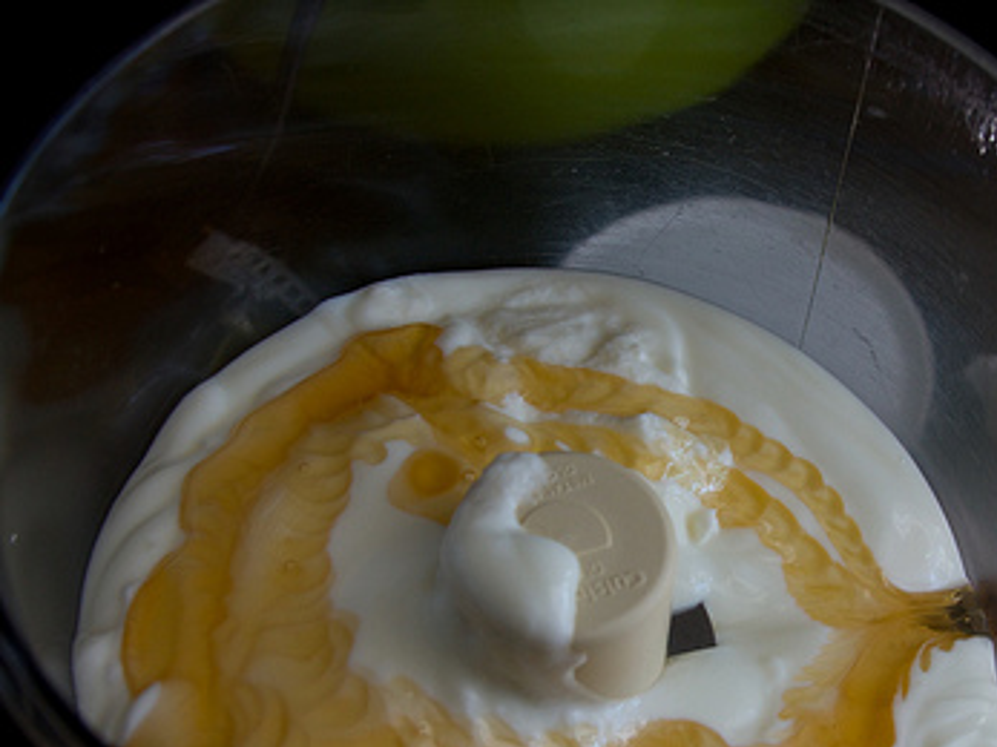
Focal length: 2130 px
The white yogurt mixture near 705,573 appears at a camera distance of 17 inches.
